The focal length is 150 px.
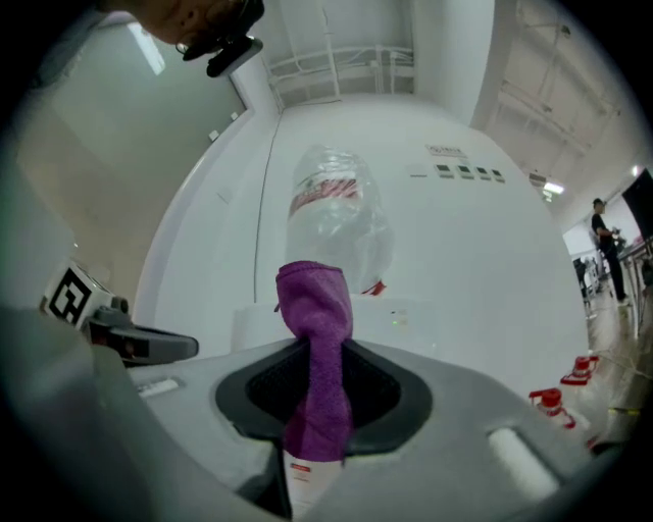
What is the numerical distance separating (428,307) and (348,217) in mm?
184

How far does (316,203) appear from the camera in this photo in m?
0.309

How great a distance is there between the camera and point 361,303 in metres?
0.182

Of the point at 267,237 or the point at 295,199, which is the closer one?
the point at 295,199

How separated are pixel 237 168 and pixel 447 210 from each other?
1.163 metres

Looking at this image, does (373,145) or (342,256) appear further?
(373,145)

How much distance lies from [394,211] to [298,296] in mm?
571

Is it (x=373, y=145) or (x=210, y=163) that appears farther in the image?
(x=373, y=145)

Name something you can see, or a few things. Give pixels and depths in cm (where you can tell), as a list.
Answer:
- cloth [315,347]: 9.4 cm
- clear bottle [337,213]

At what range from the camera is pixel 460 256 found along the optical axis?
44.0 centimetres

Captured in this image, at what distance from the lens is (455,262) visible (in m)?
0.437

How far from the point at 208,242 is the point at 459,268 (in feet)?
3.369

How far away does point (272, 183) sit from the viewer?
747 millimetres

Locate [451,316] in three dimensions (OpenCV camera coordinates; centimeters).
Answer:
(37.4, 17.2, 37.7)

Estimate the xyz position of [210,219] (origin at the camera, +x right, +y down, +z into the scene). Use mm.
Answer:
(-572, -196, 626)

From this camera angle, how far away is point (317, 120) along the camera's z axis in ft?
3.438

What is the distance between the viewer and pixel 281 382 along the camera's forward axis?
2.50 inches

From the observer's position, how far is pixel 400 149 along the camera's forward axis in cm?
71.6
